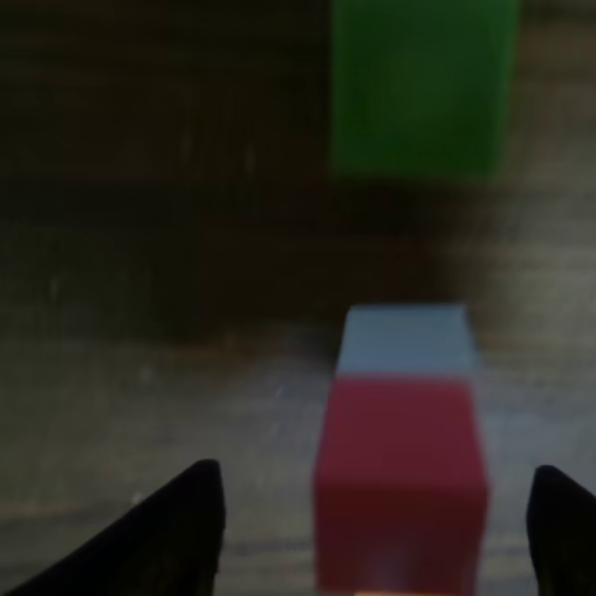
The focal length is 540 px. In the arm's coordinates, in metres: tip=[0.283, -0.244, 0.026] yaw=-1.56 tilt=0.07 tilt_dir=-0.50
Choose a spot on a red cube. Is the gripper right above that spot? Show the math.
Red cube: at (398, 487)
Spot straight below the gripper: (370, 497)
Gap right in the picture ≈ 0.004 m
Gap up in the picture ≈ 0.016 m
Picture right, in the arm's axes = (cos(yaw), sin(yaw)) = (cos(-1.56), sin(-1.56)) = (0.011, -1.000)
Picture up, in the arm's axes = (-sin(yaw), cos(yaw)) = (1.000, 0.011)
Move = gap right × picture right + gap up × picture up = 0.004 × (0.011, -1.000) + 0.016 × (1.000, 0.011) = (0.016, -0.004) m
Goal = tip + move = (0.283, -0.244) + (0.016, -0.004) = (0.299, -0.248) m
Length of the move = √(0.016² + (-0.004)²) = 0.016 m
Lined up (within 0.02 m)? 0.016 < 0.02, so yes
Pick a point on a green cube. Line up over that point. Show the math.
Green cube: at (414, 83)
Spot straight below the gripper: (370, 497)
Gap right in the picture ≈ 0.007 m
Gap up in the picture ≈ 0.069 m
Picture right, in the arm's axes = (cos(yaw), sin(yaw)) = (cos(-1.56), sin(-1.56)) = (0.011, -1.000)
Picture up, in the arm's axes = (-sin(yaw), cos(yaw)) = (1.000, 0.011)
Move = gap right × picture right + gap up × picture up = 0.007 × (0.011, -1.000) + 0.069 × (1.000, 0.011) = (0.069, -0.006) m
Goal = tip + move = (0.283, -0.244) + (0.069, -0.006) = (0.352, -0.250) m
Length of the move = √(0.069² + (-0.006)²) = 0.069 m
Already lined up (within 0.02 m)? 0.069 ≥ 0.02, so no
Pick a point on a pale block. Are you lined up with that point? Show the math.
Pale block: at (409, 341)
Spot straight below the gripper: (370, 497)
Gap right in the picture ≈ 0.007 m
Gap up in the picture ≈ 0.020 m
Picture right, in the arm's axes = (cos(yaw), sin(yaw)) = (cos(-1.56), sin(-1.56)) = (0.011, -1.000)
Picture up, in the arm's axes = (-sin(yaw), cos(yaw)) = (1.000, 0.011)
Move = gap right × picture right + gap up × picture up = 0.007 × (0.011, -1.000) + 0.020 × (1.000, 0.011) = (0.020, -0.007) m
Goal = tip + move = (0.283, -0.244) + (0.020, -0.007) = (0.303, -0.251) m
Length of the move = √(0.020² + (-0.007)²) = 0.021 m
Lined up (within 0.02 m)? 0.021 ≥ 0.02, so no
